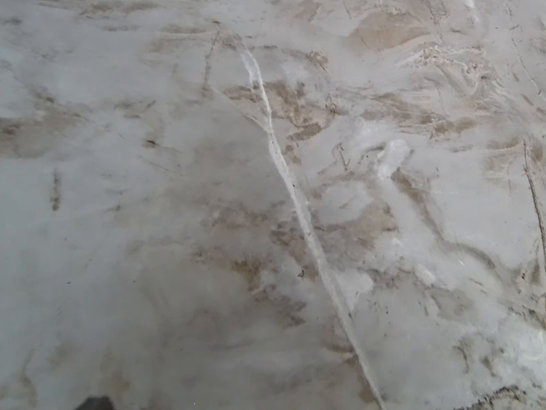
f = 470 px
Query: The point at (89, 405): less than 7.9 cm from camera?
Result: No
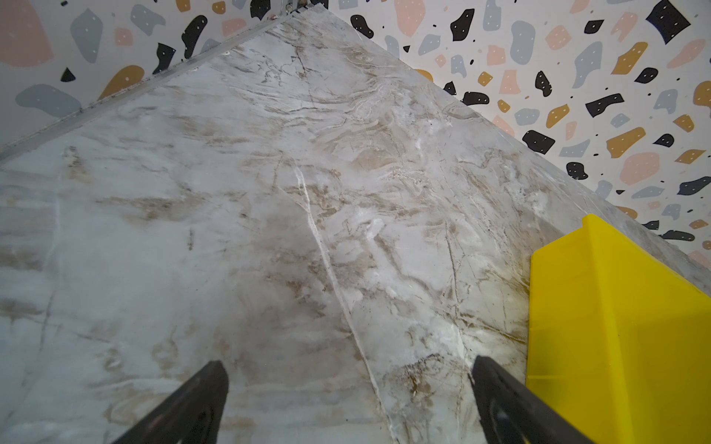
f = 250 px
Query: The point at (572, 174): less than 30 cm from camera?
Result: No
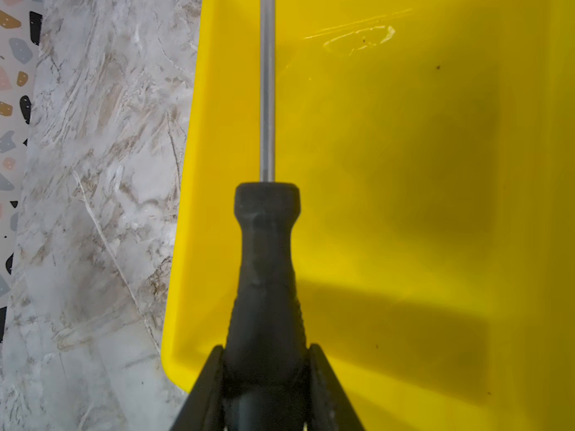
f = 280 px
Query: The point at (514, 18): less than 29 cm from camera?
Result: Yes
